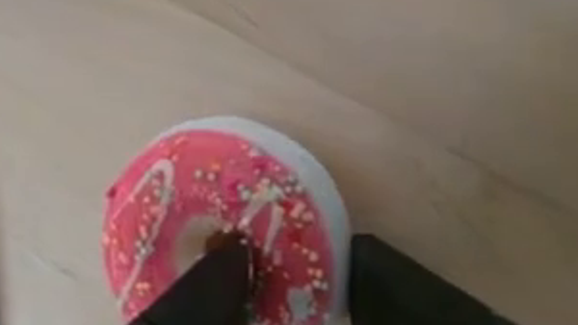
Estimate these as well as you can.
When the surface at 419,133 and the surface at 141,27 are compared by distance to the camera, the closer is the surface at 419,133.
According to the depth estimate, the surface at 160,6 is 0.130 m from the camera.
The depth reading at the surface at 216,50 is 0.125 m.
